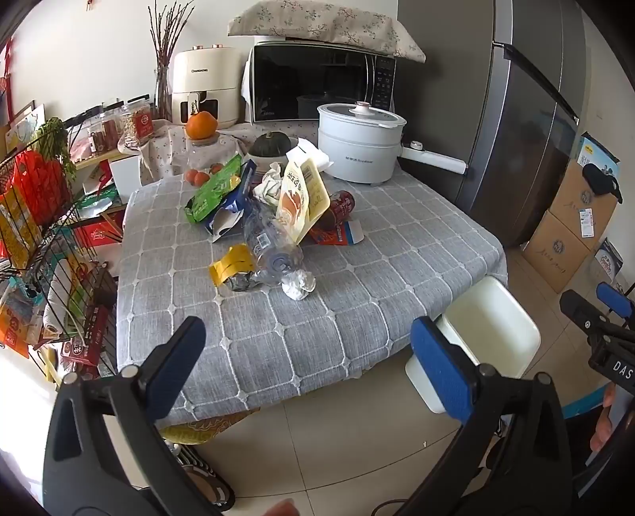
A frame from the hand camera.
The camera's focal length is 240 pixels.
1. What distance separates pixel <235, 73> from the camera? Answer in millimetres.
Around 615 mm.
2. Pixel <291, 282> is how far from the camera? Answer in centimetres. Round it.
Around 33 cm.
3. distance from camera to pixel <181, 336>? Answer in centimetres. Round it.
Around 9 cm.
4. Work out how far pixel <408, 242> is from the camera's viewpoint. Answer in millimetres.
Around 447 mm.
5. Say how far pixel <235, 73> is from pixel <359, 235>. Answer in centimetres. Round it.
Around 66 cm.
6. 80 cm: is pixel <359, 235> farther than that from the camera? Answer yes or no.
No.
